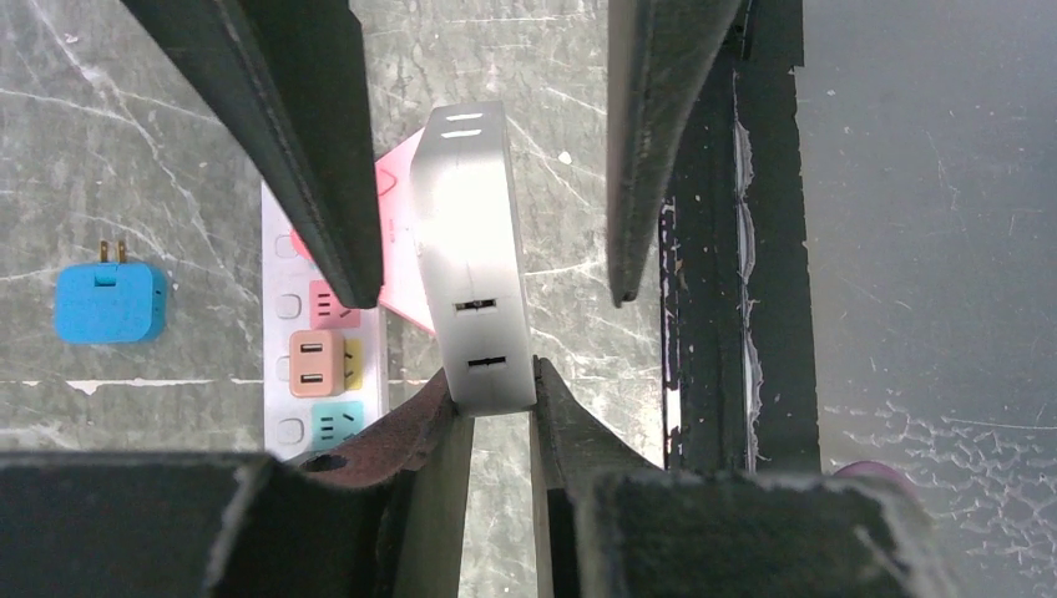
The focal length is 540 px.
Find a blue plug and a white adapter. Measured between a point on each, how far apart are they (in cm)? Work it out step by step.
Blue plug: pixel (111, 293), depth ≈ 37.2 cm
White adapter: pixel (468, 237), depth ≈ 9.2 cm
Offset in the image plane ≈ 28.1 cm
Depth offset = 37.2 - 9.2 = 28.0 cm
Total distance = sqrt(offset in the image plane^2 + depth offset^2) = sqrt(28.1^2 + 28.0^2) = 39.7 cm
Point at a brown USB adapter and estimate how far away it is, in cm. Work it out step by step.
Location: (317, 345)
Edge pixels: (316, 330), (316, 396)
Size in pixels = 396 - 330 = 66 px
True size ≈ 3.9 cm
Depth = focal length * true size / size in pixels = 540 * 3.9 / 66 = 31.9 cm
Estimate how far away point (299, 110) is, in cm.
8.6
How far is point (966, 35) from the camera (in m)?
0.452
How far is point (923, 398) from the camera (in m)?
0.417
